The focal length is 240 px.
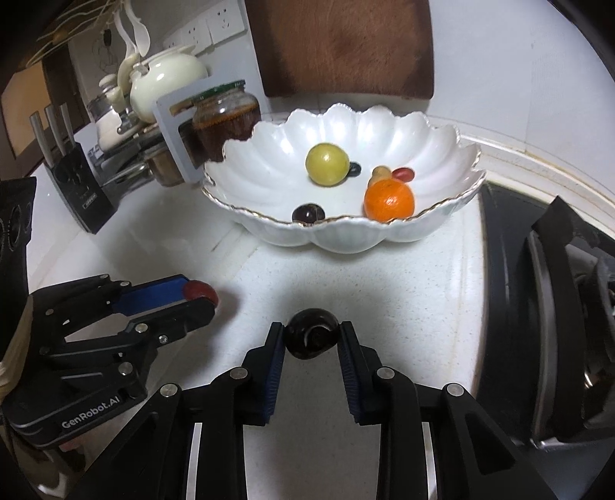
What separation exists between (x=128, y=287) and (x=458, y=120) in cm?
41.8

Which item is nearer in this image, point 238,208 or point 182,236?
point 238,208

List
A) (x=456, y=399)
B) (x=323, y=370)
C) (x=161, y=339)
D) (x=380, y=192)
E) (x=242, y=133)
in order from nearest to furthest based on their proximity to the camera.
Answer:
(x=456, y=399) < (x=161, y=339) < (x=323, y=370) < (x=380, y=192) < (x=242, y=133)

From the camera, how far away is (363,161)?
0.291m

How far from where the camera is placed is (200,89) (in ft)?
0.927

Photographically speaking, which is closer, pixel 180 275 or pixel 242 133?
pixel 180 275

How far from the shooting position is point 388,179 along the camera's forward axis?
0.187 meters

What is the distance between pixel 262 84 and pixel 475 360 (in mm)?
453

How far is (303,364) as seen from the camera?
146mm

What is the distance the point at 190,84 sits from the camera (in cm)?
25.9

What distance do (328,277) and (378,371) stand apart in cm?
11.5

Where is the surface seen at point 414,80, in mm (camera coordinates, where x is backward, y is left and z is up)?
(-211, -131, 232)

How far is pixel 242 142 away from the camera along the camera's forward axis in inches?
10.65

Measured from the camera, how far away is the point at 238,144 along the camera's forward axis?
26.5cm

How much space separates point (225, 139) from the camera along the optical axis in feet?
0.916

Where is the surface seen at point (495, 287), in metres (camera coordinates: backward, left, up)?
(-0.150, -0.150, -0.019)

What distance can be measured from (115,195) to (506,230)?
79.7 centimetres

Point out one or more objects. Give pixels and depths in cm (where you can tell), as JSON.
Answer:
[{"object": "bowl", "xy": [269, 235]}, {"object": "round dark fruit", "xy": [311, 337], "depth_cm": 11.1}, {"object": "red date", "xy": [200, 293], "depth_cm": 13.8}]
